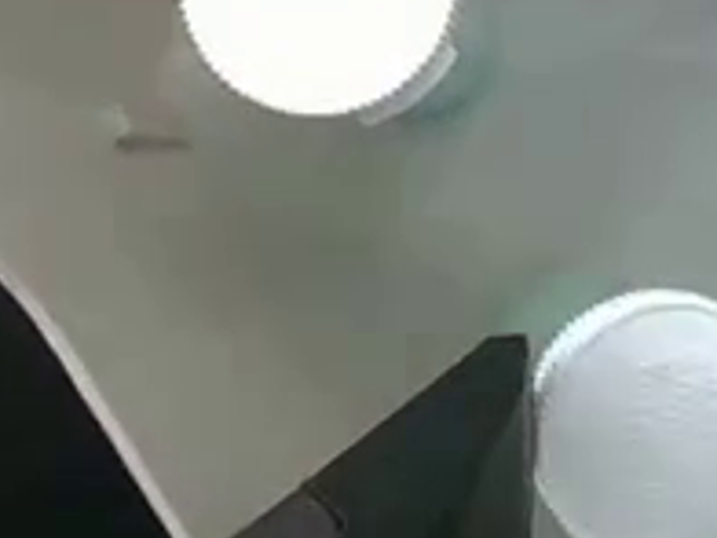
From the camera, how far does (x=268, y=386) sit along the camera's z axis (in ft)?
0.60

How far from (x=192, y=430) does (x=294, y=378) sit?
41mm

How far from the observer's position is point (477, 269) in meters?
0.18

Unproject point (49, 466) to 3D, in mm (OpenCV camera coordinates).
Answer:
(-45, 29, 194)

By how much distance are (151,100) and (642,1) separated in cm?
7.2

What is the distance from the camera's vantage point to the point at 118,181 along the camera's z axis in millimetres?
171

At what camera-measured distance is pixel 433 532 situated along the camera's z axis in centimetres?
7.0

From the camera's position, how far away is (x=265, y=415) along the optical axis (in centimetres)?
17.7

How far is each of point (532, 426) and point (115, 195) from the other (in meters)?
0.09

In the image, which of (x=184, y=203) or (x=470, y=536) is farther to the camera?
(x=184, y=203)

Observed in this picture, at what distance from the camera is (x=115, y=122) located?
17.0cm

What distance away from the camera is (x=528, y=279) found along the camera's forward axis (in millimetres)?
175

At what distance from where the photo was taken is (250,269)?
0.18 meters

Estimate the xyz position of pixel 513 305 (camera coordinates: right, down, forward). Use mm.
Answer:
(23, 5, 175)

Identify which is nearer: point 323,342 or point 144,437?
point 144,437

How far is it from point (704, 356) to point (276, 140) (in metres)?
0.10
